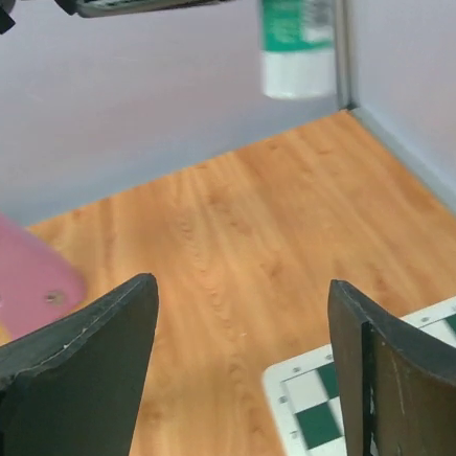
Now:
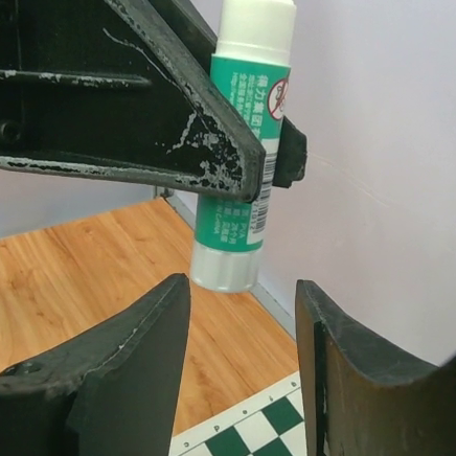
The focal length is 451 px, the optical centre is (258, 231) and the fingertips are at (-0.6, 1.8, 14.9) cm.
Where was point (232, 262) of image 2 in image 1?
[294, 66]
